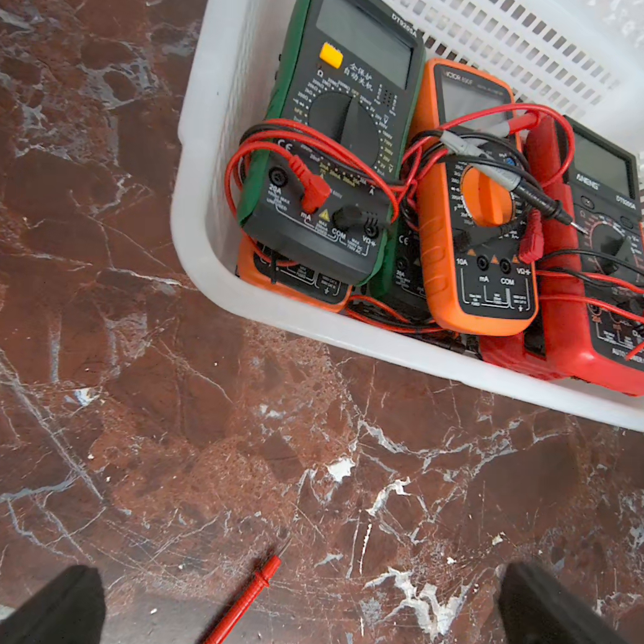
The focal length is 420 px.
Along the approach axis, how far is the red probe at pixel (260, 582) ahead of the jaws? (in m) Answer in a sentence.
Projected onto the approach axis, the distance from the fingertips to the red probe at pixel (260, 582) comes to 0.108 meters.
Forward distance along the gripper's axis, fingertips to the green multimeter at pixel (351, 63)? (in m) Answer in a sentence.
The forward distance from the fingertips along the gripper's axis to the green multimeter at pixel (351, 63) is 0.216 meters.
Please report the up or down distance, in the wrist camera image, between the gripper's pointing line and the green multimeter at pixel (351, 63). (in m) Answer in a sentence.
Aligning the fingers with the green multimeter at pixel (351, 63), as seen in the wrist camera, takes a vertical move of 0.117 meters up.
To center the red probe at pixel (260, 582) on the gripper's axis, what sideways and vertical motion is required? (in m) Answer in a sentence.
In the gripper's frame, pointing the fingers straight at the red probe at pixel (260, 582) calls for a shift of 0.025 meters left and 0.150 meters down.
